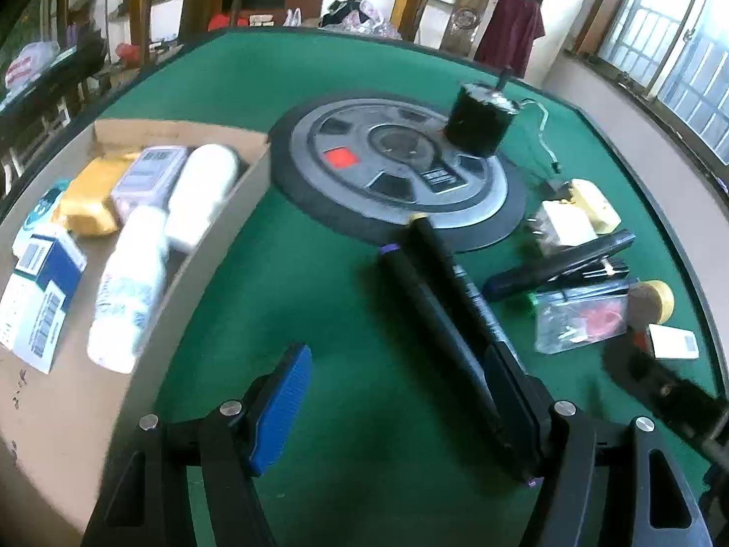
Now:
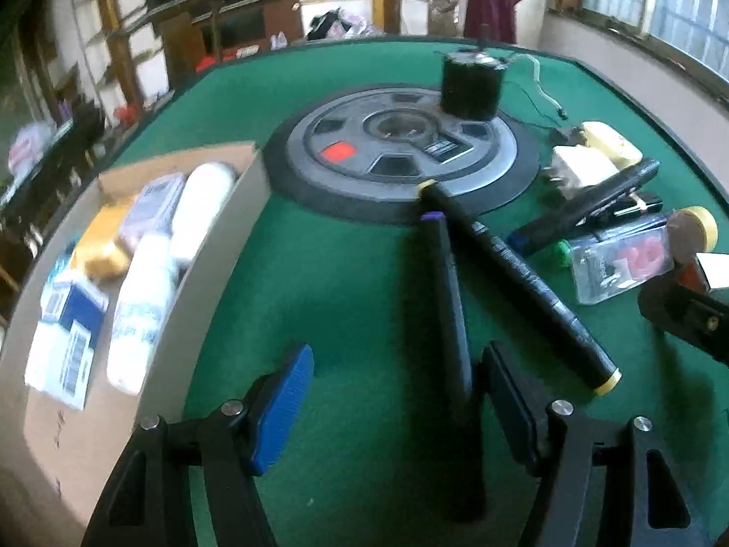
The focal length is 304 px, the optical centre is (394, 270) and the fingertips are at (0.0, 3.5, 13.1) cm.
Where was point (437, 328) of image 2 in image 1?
[413, 351]
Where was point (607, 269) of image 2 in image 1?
[567, 324]
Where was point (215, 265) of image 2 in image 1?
[210, 255]
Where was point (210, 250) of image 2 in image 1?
[211, 239]
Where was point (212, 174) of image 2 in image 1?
[218, 156]
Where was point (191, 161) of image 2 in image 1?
[196, 134]
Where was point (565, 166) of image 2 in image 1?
[548, 222]
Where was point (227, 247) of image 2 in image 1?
[223, 237]
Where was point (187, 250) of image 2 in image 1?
[182, 232]
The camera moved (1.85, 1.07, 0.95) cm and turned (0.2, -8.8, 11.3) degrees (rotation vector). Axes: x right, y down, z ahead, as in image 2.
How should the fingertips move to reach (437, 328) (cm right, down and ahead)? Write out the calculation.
Match in image 1: (413, 351)
Lens distortion: small
Corrected for the turn = (413, 351) rotated by (-0.2, 8.8, -11.3) degrees = (477, 344)
Disparity in x = 477 - 437 = 40 px
Pixels from centre = 477 - 394 = 83 px
Depth = (focal length * move right - pixels from centre * move ahead) / disparity = (304 * 1.85 - 83 * 0.95) / 40 = (562.4 - 78.85) / 40 = 483.55 / 40 = 12.1 cm
Right of the camera = (x - centre x) * depth / focal length = (437 - 394) * 12.1 / 304 = 1.7 cm
Down from the camera = (y - centre y) * depth / focal length = (328 - 270) * 12.1 / 304 = 2.3 cm
From the fingertips = (right, down, depth) - fingertips = (1.7, 2.3, 12.1) - (0.0, 3.5, 13.1) = (1.7, -1.2, -1.0) cm
Between the fingers? maybe
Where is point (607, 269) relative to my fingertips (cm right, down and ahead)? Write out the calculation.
Match in image 1: (567, 324)
Lens distortion: too large to triangulate
Depth: about 12.9 cm
Right of the camera: about 11.0 cm
Down from the camera: about 0.0 cm
From the fingertips = (right, down, depth) - fingertips = (11.0, 0.0, 12.9) - (0.0, 3.5, 13.1) = (11.0, -3.5, -0.2) cm
Between the fingers? no
